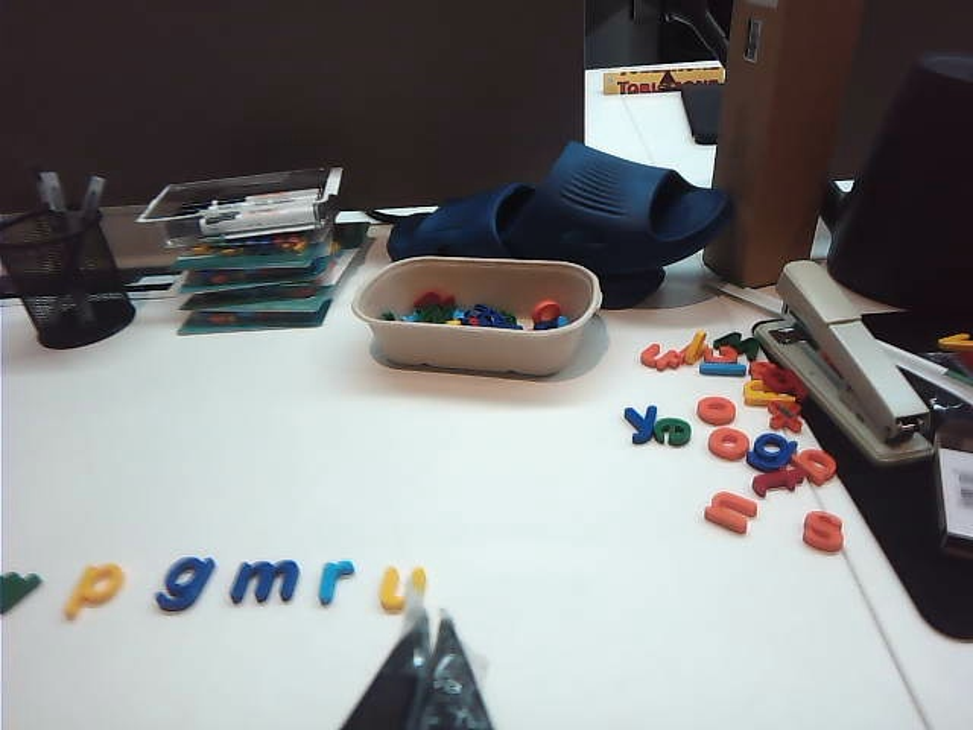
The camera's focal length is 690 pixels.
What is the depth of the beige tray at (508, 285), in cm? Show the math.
True size ≈ 18.1 cm
Edge pixels: (353, 303), (586, 321)
Apparent size = √((586 - 353)² + (321 - 303)²) = 234 px
Distance from the camera = focal length × true size / apparent size = 690 × 18.1 / 234 = 53.4 cm
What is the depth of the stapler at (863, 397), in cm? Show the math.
True size ≈ 15.1 cm
Edge pixels: (776, 288), (914, 460)
Apparent size = √((914 - 776)² + (460 - 288)²) = 221 px
Distance from the camera = focal length × true size / apparent size = 690 × 15.1 / 221 = 47.1 cm
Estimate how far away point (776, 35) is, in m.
0.490
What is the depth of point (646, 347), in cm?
53.6
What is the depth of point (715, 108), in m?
1.007
